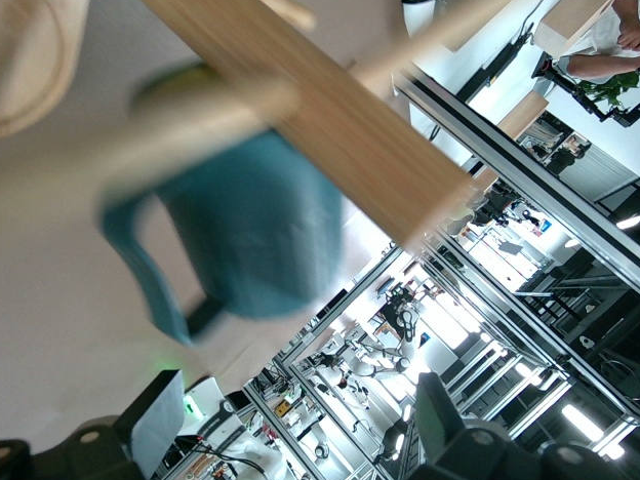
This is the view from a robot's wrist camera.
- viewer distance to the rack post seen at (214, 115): 136 millimeters
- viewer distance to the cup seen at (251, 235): 170 millimeters
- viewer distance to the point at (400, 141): 112 millimeters
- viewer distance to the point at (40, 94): 288 millimeters
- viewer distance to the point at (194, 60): 374 millimeters
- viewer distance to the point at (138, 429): 116 millimeters
